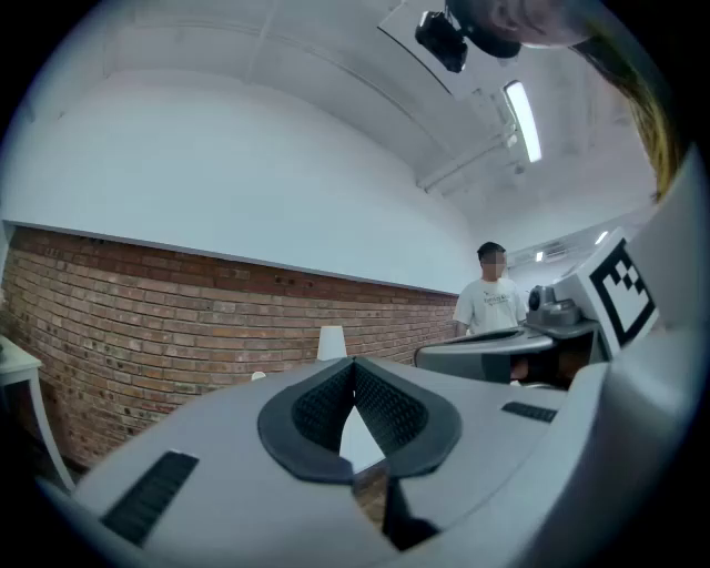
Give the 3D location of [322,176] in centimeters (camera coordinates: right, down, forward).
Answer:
(-21.9, -71.1, 101.9)

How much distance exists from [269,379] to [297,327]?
0.884 metres

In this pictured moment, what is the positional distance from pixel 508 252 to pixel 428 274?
2468mm

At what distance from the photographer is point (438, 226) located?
6.479ft

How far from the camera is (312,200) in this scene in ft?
3.084

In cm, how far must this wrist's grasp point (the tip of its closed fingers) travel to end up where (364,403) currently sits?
3.0

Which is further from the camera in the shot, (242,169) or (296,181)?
(296,181)

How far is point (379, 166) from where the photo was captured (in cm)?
148.6

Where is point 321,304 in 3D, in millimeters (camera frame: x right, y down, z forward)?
(-205, 141, 1006)

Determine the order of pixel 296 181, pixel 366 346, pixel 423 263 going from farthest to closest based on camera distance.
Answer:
pixel 423 263 > pixel 366 346 > pixel 296 181

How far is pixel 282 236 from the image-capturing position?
0.793 meters

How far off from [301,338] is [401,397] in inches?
36.23

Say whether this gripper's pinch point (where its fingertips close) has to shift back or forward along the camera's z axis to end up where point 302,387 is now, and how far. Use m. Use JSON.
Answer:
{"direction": "back", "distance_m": 0.039}

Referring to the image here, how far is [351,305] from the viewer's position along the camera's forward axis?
113.1 cm

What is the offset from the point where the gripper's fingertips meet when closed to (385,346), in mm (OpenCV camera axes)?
(230, 450, 1120)

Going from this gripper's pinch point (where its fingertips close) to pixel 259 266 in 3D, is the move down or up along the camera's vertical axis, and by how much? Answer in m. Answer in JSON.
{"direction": "up", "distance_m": 0.133}

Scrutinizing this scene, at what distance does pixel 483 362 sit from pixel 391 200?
1.607m

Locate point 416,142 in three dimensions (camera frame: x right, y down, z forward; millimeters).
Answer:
(787, -1770, 1697)

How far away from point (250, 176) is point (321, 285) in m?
0.749

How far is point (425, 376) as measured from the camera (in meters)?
0.078

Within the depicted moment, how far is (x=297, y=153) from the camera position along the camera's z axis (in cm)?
93.4

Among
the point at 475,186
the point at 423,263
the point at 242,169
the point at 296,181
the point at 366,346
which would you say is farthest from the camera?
the point at 475,186

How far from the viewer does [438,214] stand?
2074 millimetres

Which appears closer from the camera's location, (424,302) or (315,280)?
(315,280)

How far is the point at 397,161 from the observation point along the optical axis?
1761 millimetres

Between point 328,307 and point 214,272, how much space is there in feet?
2.194

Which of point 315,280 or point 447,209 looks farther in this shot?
point 447,209
